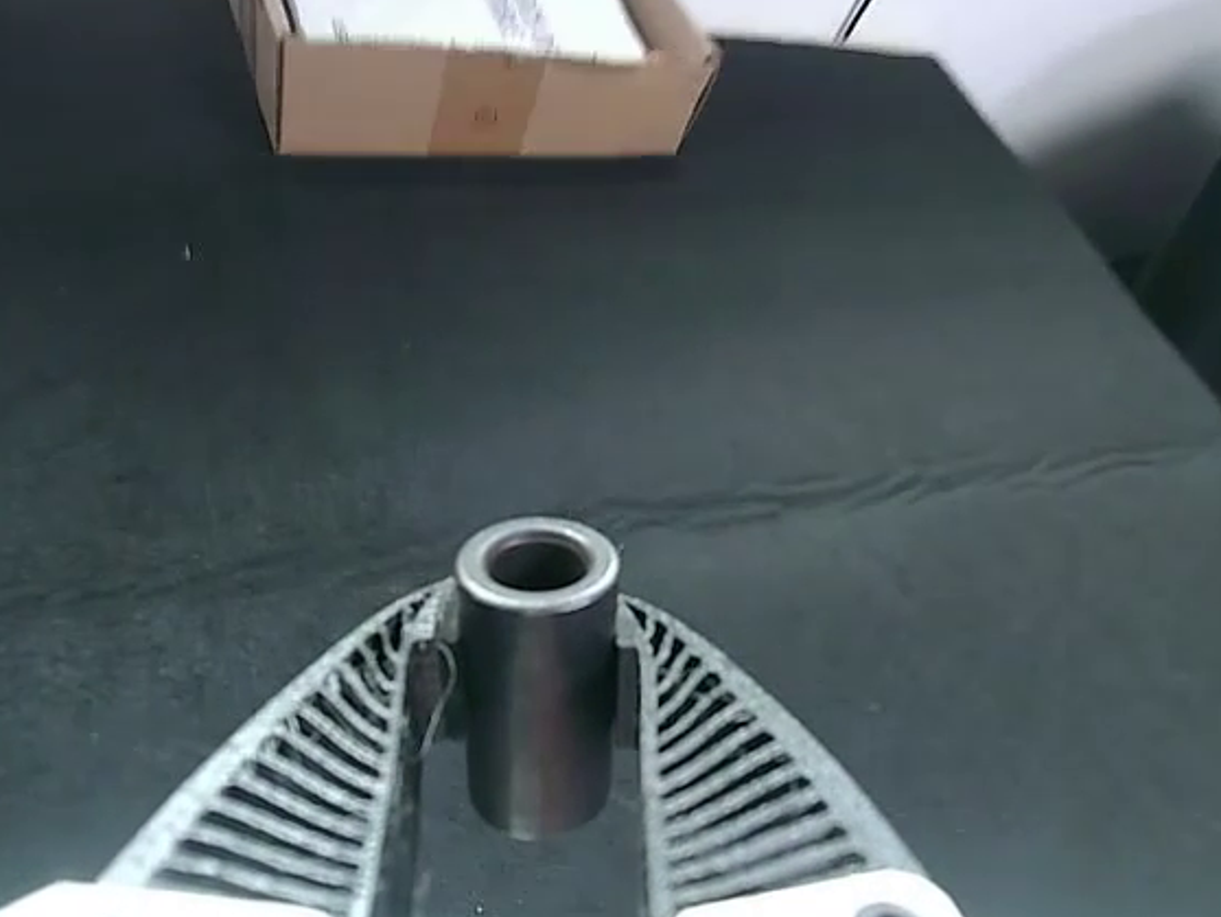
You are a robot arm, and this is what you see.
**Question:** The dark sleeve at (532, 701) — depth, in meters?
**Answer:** Around 0.122 m.

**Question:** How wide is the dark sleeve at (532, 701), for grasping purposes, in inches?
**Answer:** Around 0.8 in.

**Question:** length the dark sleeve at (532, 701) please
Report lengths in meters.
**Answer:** Around 0.043 m.

